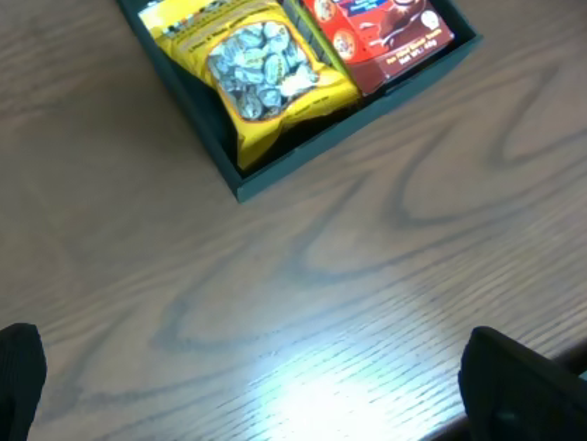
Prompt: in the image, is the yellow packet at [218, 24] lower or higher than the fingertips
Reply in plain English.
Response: The yellow packet at [218, 24] is higher in the image.

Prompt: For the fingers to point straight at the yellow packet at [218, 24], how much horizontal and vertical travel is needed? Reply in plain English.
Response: Pointing the fingers straight at the yellow packet calls for a shift of 0.9 inches left and 1.2 inches up.

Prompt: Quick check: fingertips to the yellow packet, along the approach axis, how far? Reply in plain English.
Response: The yellow packet lies ahead of the gripper tips, along the gripper axis, by 12.1 inches.

